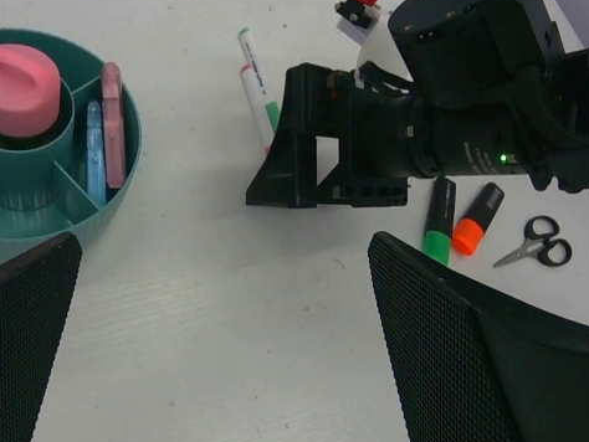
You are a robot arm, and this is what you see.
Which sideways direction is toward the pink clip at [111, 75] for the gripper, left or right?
left
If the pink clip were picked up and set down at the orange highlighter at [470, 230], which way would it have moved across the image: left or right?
right
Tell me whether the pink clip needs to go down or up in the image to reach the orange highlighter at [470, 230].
down
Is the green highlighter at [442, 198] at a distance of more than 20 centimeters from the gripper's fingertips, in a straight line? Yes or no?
yes
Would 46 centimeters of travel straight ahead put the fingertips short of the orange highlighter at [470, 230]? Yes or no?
no
